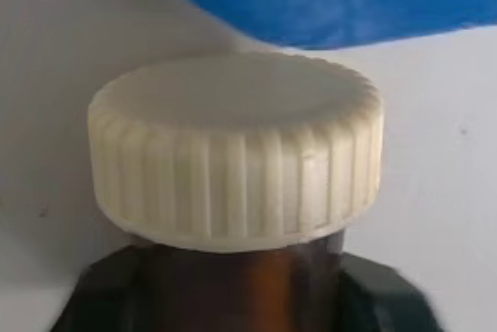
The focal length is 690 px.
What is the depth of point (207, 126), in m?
0.071
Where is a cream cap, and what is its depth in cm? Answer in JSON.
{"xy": [231, 150], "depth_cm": 6.9}
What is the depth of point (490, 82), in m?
0.116
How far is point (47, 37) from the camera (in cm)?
9.3
